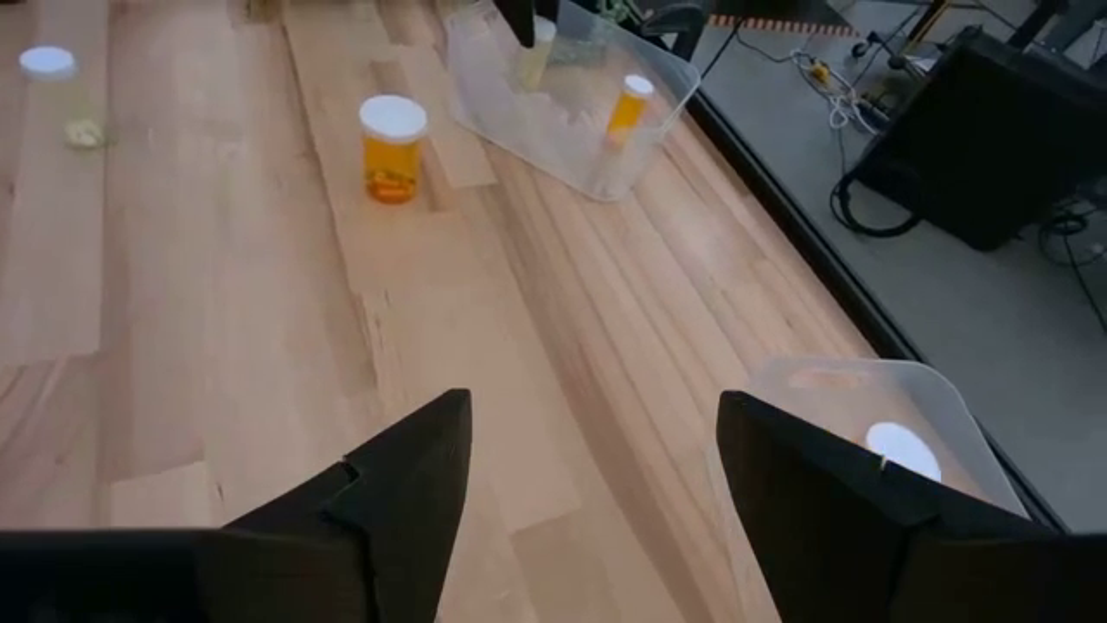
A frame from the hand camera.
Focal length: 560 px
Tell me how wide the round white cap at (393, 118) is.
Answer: Looks like 4.4 centimetres.
